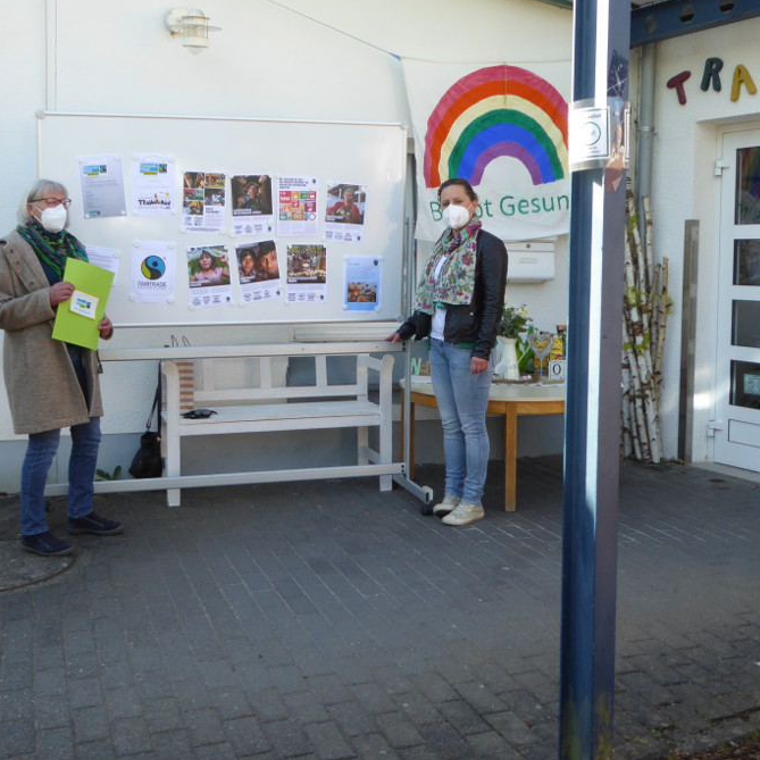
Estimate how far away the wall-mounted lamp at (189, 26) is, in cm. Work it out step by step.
Endpoints: (167, 12), (208, 46)
True span ≈ 31.4 cm
Span in pixels = √((208 - 167)² + (46 - 12)²) = 53 px
Focal length ≈ 950 px
Distance = focal length · true span / span in pixels = 950 · 31.4 / 53 = 562.8 cm
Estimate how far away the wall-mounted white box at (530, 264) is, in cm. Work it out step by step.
Endpoints: (508, 260), (555, 260)
True span ≈ 32.4 cm
Span in pixels = 555 - 508 = 47 px
Distance = focal length · true span / span in pixels = 950 · 32.4 / 47 = 654.9 cm
